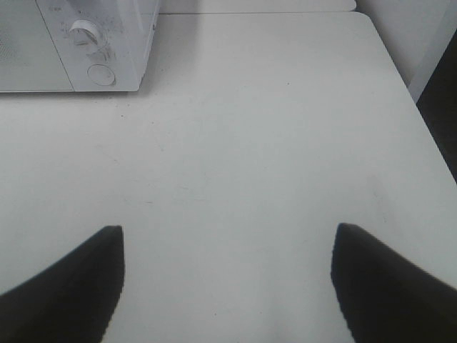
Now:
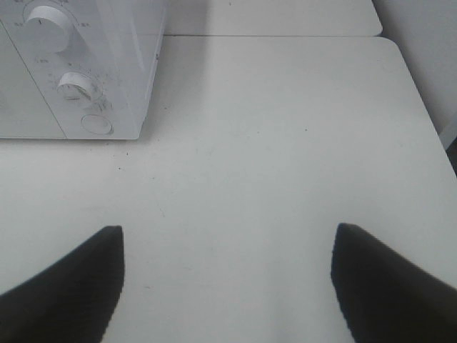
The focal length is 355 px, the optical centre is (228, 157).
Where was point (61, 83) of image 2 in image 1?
[71, 28]
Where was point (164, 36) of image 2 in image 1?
[160, 13]
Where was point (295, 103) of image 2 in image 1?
[279, 64]
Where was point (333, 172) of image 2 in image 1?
[313, 115]
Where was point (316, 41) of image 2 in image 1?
[297, 16]
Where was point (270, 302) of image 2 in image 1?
[257, 211]
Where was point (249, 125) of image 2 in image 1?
[237, 81]
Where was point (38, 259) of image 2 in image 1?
[52, 184]
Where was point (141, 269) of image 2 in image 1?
[143, 190]
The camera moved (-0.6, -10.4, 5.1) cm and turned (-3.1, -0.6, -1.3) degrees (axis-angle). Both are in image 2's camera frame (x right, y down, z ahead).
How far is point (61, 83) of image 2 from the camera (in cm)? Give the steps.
In image 1: (71, 28)
Lens distortion: small
Without the rotation = (71, 28) rotated by (3.1, 0.6, 1.3) degrees = (75, 3)
Shift in y = 3 − 83 = -80 px
Pixels from centre = 3 − 157 = -154 px
Depth = (focal length × move down − pixels from centre × move ahead) / shift = (355 × (-10.4) − (-154) × 5.1) / (-80) = (-3692 − (-785.4)) / (-80) = -2906.6 / (-80) = 36.3 cm
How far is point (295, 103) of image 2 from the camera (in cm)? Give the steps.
In image 1: (279, 64)
Lens distortion: small
Without the rotation = (279, 64) rotated by (3.1, 0.6, 1.3) degrees = (286, 44)
Shift in y = 44 − 103 = -59 px
Pixels from centre = 44 − 157 = -113 px
Depth = (focal length × move down − pixels from centre × move ahead) / shift = (355 × (-10.4) − (-113) × 5.1) / (-59) = (-3692 − (-576.3)) / (-59) = -3115.7 / (-59) = 52.8 cm
